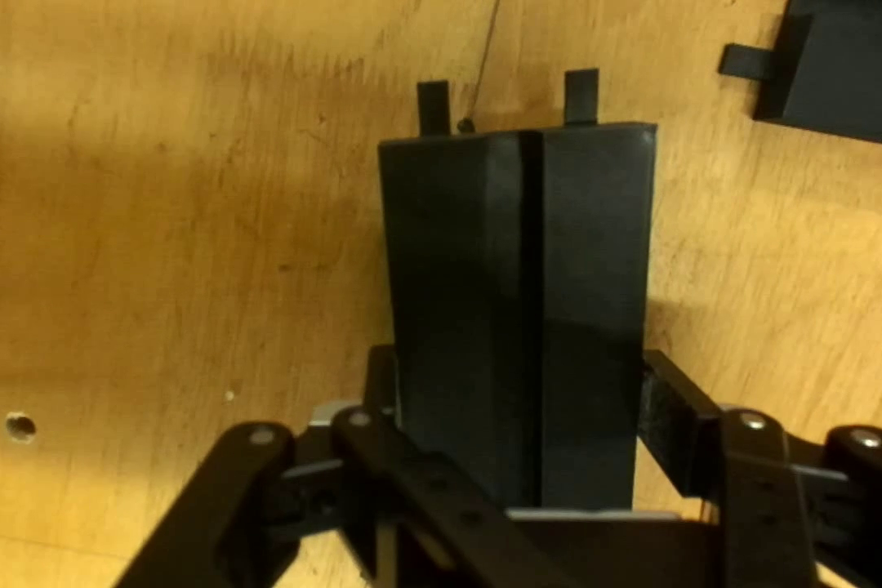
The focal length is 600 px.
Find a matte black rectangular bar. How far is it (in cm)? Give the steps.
Position in the image: (598, 170)
Endpoints: (544, 315), (643, 316)
Apparent size = √((643 - 544)² + (316 - 315)²) = 99 px
Physical size ≈ 2.5 cm
Depth = focal length · physical size / apparent size = 600 · 2.5 / 99 = 15.2 cm
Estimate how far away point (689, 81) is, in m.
0.164
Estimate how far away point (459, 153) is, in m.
0.141
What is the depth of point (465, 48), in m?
0.162
